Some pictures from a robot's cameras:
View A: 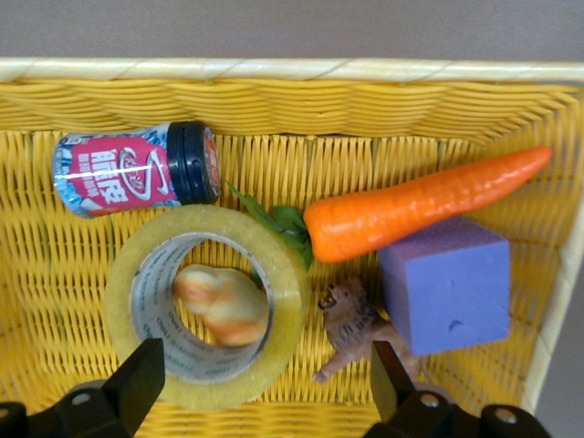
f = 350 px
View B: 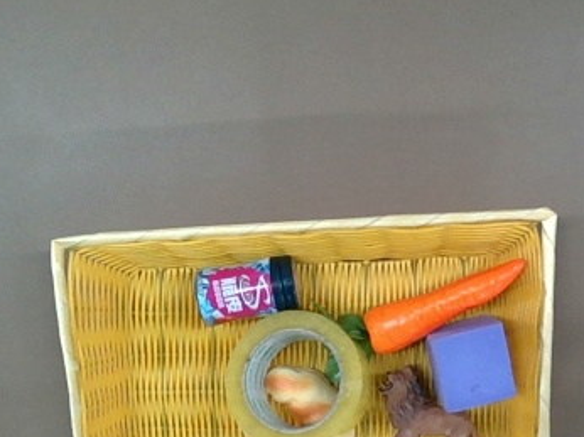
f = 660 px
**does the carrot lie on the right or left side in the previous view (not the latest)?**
right

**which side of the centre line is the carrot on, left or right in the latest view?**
right

